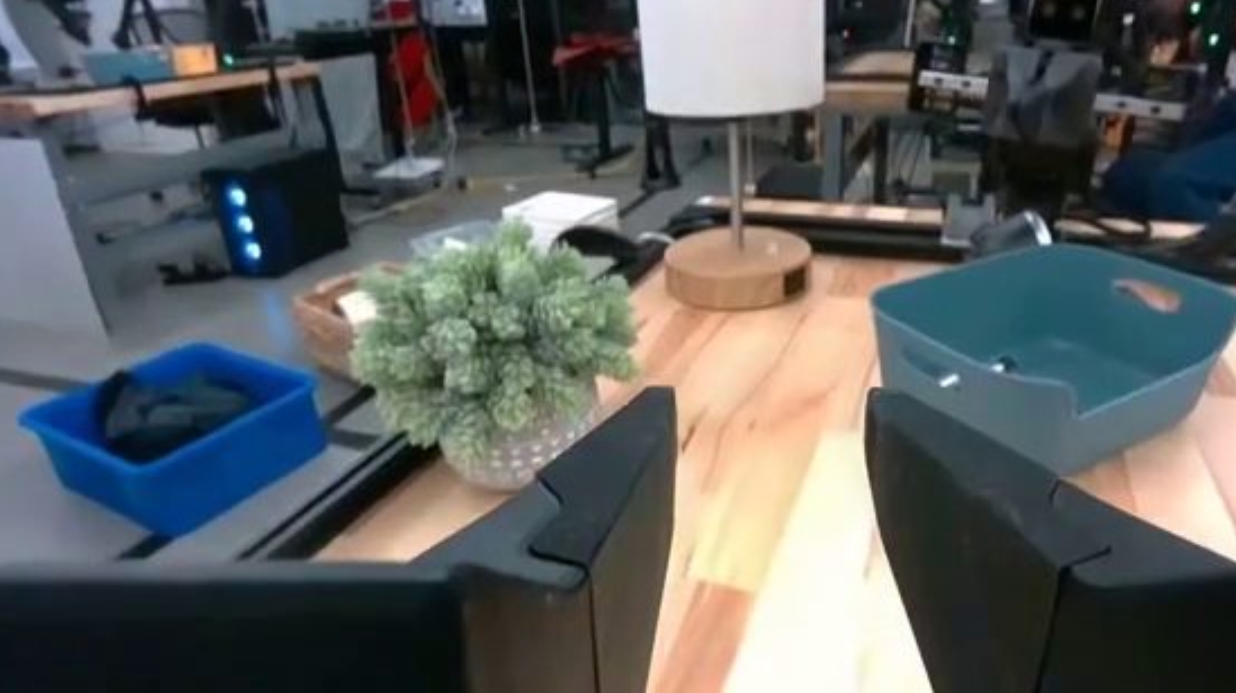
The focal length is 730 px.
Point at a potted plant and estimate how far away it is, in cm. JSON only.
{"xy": [498, 331], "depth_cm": 36.1}
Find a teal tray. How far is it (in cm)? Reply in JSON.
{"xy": [1057, 340], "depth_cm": 53.6}
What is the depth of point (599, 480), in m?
0.074
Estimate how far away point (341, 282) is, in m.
2.503
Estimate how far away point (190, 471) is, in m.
1.698
